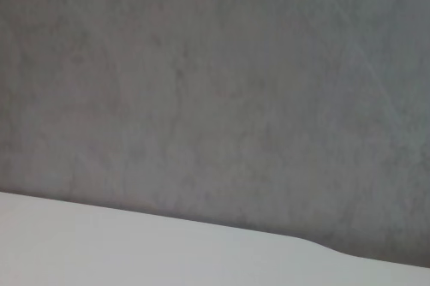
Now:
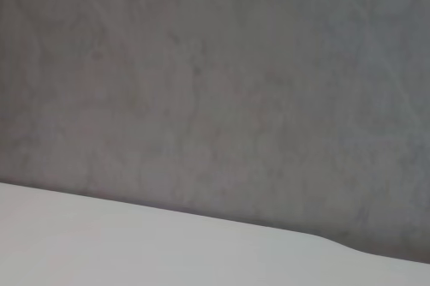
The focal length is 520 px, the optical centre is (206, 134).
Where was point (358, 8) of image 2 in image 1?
[340, 11]
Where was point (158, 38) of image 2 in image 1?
[141, 41]
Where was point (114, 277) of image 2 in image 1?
[96, 284]
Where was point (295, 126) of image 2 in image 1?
[279, 129]
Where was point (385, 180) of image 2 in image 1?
[369, 182]
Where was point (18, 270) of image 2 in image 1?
out of view
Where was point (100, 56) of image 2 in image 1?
[82, 59]
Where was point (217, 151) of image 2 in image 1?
[201, 155]
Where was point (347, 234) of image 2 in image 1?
[332, 236]
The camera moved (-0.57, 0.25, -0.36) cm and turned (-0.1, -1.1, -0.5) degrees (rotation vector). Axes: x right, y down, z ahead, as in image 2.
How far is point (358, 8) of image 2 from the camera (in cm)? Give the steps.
In image 1: (340, 11)
Lens distortion: small
Corrected for the turn = (340, 11) rotated by (0.1, 1.1, 0.5) degrees = (352, 11)
Parallax in x = 352 - 358 = -6 px, too small to triangulate
Depth by eye ~ 48.0 cm
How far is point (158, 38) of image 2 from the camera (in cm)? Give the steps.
In image 1: (141, 41)
Lens distortion: small
Corrected for the turn = (141, 41) rotated by (0.1, 1.1, 0.5) degrees = (152, 40)
Parallax in x = 152 - 158 = -6 px, too small to triangulate
Depth by eye ~ 50.3 cm
